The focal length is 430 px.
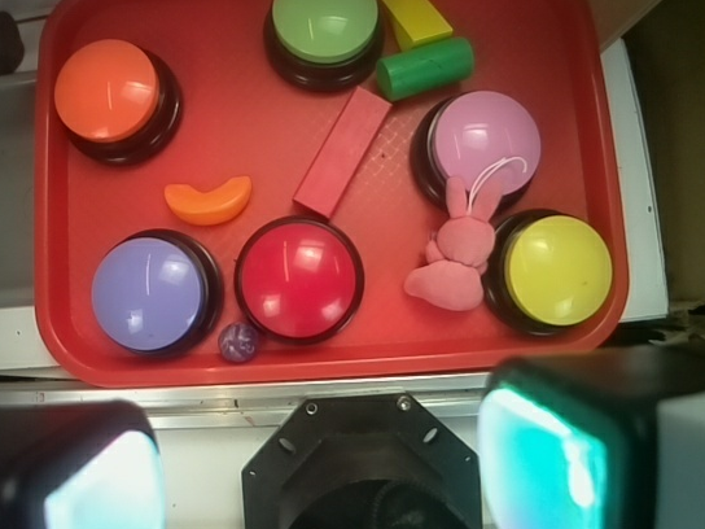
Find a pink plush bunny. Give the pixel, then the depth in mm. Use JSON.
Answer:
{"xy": [450, 261], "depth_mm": 274}

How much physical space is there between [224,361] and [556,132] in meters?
0.289

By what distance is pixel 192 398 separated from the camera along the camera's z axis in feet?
0.908

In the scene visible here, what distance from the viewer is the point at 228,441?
0.278m

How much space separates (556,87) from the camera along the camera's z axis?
0.323 meters

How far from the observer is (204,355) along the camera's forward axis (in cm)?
28.0

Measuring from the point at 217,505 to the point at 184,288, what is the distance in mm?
149

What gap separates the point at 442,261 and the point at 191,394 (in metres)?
0.188

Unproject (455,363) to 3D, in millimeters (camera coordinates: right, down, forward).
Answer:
(69, 66, 287)

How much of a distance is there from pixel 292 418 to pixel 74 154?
9.44 inches

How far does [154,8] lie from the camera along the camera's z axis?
30.3cm

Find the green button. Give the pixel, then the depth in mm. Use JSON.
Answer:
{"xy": [324, 14], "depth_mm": 282}

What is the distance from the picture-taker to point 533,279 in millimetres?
275

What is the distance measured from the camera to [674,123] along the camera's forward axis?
32.1 centimetres

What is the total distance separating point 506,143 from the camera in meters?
0.275

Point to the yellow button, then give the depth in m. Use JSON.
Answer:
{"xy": [556, 270], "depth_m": 0.275}

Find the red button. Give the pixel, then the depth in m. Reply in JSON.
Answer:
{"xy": [300, 278], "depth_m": 0.263}

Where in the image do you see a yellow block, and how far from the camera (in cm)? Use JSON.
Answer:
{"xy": [414, 14], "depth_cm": 29.8}

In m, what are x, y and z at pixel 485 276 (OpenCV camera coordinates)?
(0.089, 0.008, 0.291)

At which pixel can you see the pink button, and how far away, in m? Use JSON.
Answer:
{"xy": [485, 140], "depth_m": 0.275}
